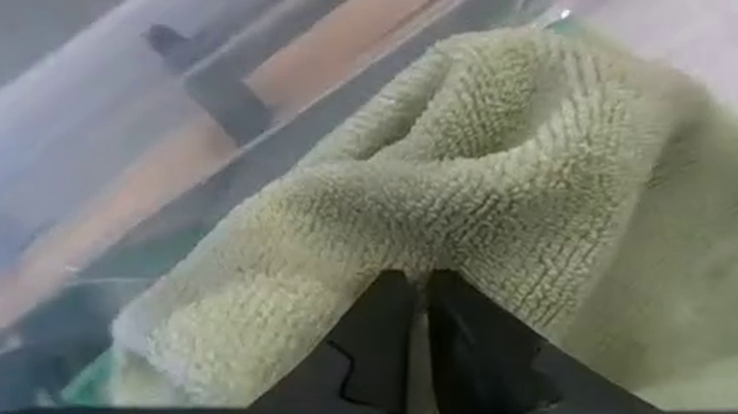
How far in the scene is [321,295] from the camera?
0.10m

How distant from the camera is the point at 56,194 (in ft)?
0.78

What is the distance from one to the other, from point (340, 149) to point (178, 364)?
0.175ft

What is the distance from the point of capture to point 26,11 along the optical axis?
0.788 ft

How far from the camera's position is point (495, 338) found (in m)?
0.07

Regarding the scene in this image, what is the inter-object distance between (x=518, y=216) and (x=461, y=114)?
0.02 meters

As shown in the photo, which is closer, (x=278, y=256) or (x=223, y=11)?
(x=278, y=256)

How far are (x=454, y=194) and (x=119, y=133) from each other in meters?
0.18

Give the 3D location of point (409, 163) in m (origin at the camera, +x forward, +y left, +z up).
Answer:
(0.110, -0.008, 0.009)

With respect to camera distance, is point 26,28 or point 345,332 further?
point 26,28

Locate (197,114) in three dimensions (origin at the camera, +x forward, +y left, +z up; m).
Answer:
(0.233, 0.072, 0.039)

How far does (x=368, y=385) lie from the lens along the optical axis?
0.06 m

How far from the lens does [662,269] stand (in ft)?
0.44

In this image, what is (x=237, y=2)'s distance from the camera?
0.23 metres

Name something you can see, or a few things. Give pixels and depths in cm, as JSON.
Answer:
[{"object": "pale green towels", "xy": [573, 197], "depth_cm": 10.7}]

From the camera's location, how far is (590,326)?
5.08 inches

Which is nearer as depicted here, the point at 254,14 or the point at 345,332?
the point at 345,332

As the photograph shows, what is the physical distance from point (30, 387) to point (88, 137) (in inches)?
4.25
